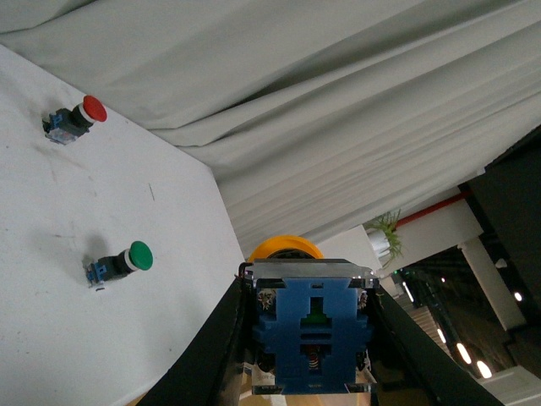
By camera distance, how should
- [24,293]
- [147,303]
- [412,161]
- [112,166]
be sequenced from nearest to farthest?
[24,293], [147,303], [112,166], [412,161]

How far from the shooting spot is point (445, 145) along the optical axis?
1.444m

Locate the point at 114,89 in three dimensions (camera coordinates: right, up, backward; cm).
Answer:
(-26.7, 20.1, -56.9)

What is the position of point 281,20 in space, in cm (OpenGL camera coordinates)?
(1.6, 30.3, -54.4)

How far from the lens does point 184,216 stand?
2.437ft

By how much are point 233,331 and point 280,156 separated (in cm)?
97.2

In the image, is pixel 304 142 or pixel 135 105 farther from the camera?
pixel 304 142

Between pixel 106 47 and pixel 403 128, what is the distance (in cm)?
90.0

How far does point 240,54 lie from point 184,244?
0.377 m

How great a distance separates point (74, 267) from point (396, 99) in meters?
0.885

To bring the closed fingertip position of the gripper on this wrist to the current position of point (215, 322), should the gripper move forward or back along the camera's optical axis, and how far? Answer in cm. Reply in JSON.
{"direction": "back", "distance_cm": 2.5}

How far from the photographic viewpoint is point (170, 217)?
2.227ft

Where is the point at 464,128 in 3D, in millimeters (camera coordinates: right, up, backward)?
(755, 310, -1306)

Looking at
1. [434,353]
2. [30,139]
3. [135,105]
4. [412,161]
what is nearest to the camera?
[434,353]

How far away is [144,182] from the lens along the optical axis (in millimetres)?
637

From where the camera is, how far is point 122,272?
407 millimetres

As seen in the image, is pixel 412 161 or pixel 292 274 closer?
pixel 292 274

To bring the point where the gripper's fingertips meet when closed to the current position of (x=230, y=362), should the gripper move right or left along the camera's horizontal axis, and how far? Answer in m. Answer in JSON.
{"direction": "left", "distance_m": 0.017}

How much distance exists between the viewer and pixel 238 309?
8.0 cm

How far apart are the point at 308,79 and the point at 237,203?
0.505 meters

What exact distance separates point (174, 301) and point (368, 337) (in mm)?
527

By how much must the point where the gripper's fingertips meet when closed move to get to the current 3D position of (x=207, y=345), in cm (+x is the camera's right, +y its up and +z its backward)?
(-2.2, -0.7, 3.2)

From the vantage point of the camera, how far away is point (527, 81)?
112.8cm

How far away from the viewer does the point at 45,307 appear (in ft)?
1.120

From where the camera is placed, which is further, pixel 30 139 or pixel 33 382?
pixel 30 139

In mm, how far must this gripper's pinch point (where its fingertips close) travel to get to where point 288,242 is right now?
30

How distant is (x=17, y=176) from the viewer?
379 millimetres
